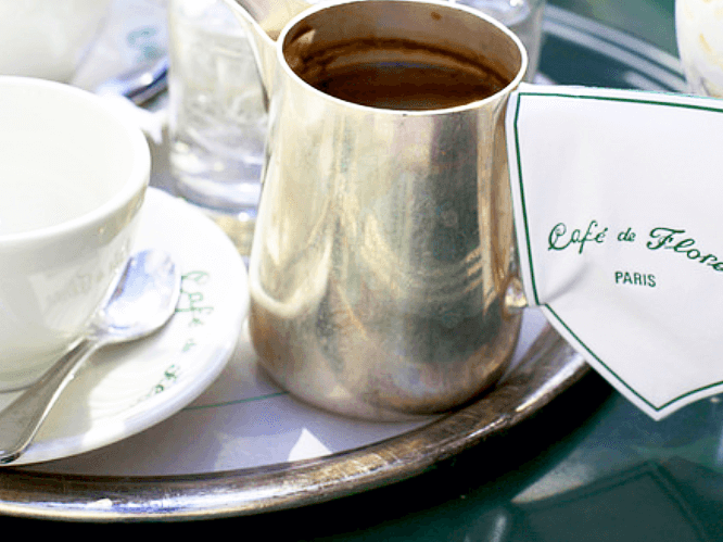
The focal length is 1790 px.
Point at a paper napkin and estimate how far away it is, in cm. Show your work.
Position in the image: (646, 236)
Edges: (580, 88), (713, 393)
Span in pixels = √((713 - 580)² + (393 - 88)²) = 333 px
True span ≈ 9.1 cm
Distance = focal length · true span / span in pixels = 1790 · 9.1 / 333 = 48.9 cm
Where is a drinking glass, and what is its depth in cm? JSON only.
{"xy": [214, 34], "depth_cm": 61.1}
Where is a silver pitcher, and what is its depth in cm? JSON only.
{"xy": [382, 204], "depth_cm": 49.1}
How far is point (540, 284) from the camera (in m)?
0.502
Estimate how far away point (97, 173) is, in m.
0.540
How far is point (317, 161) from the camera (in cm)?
49.5
